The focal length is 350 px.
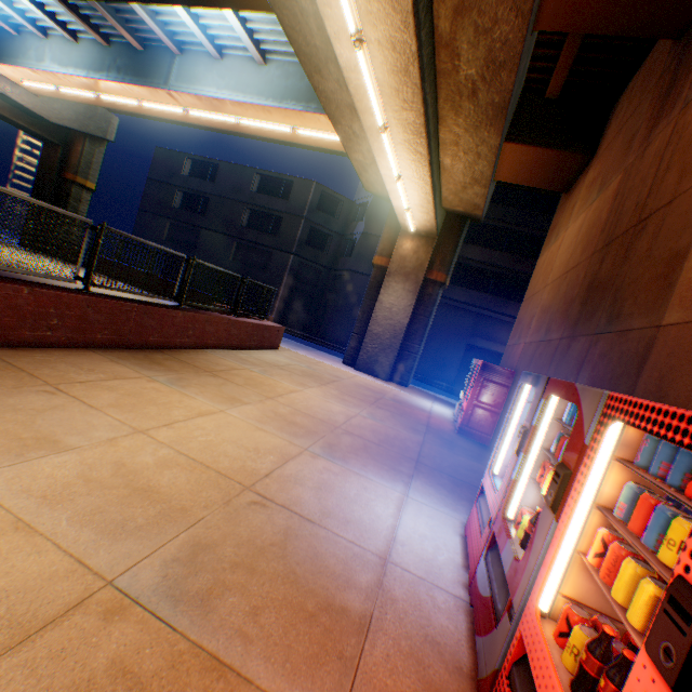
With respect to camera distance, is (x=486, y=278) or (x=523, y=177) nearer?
(x=523, y=177)

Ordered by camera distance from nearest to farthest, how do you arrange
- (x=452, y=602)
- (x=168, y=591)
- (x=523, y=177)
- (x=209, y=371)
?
1. (x=168, y=591)
2. (x=452, y=602)
3. (x=209, y=371)
4. (x=523, y=177)

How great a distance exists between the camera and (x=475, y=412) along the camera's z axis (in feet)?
29.7

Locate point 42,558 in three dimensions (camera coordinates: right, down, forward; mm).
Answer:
(-1842, 1290, 2102)

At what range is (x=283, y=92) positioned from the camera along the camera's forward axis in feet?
36.2

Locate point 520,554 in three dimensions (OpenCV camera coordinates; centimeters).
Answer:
(124, 148, 246)

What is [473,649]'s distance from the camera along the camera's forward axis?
247 cm

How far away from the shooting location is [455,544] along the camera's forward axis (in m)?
3.77

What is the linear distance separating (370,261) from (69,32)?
1881 cm

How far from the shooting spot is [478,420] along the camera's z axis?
355 inches

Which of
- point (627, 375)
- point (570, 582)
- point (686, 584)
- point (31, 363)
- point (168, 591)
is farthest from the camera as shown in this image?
point (31, 363)

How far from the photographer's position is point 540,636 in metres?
1.70

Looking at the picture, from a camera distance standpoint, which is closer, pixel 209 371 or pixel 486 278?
pixel 209 371

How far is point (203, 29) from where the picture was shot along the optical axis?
10.8 metres

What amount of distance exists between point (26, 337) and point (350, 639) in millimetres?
6100

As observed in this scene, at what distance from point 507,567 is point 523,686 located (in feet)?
2.29

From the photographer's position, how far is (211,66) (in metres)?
11.8

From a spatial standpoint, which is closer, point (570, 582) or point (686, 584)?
point (686, 584)

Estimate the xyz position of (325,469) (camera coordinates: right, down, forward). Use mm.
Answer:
(-262, 1620, 4527)

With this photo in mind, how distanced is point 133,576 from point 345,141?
10858 mm

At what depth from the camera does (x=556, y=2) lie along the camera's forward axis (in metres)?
5.41

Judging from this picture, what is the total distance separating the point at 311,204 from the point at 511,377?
77.9 ft

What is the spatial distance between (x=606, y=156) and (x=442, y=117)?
3548 millimetres
